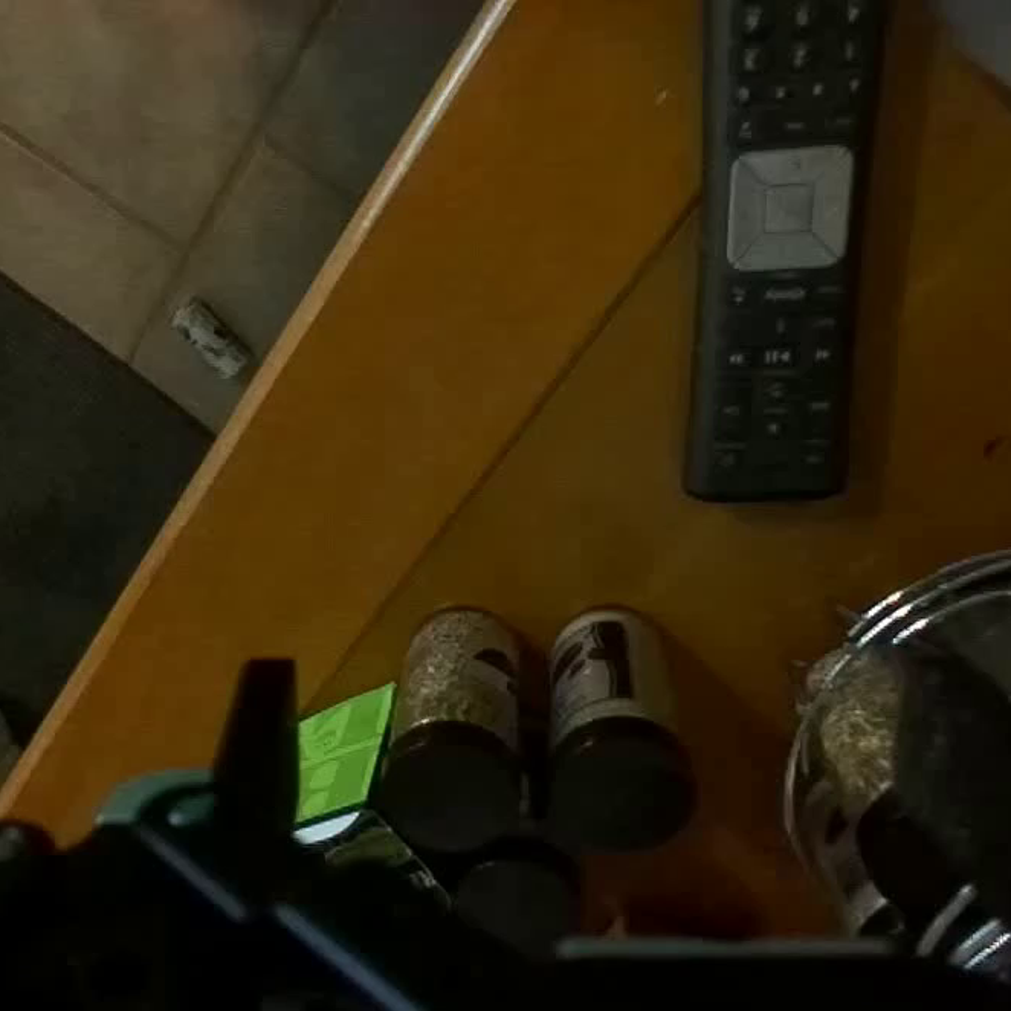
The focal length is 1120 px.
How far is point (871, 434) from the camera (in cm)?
38.4
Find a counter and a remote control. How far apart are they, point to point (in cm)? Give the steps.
Counter: at (568, 521), depth ~ 41.1 cm
Remote control: at (781, 307), depth ~ 33.8 cm
Difference across the image ~ 8.2 cm
Depth difference = 41.1 - 33.8 = 7.3 cm
Total distance = sqrt(difference across the image**2 + depth difference**2) = sqrt(8.2**2 + 7.3**2) = 11.0 cm
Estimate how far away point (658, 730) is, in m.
0.355
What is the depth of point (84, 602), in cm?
148.2
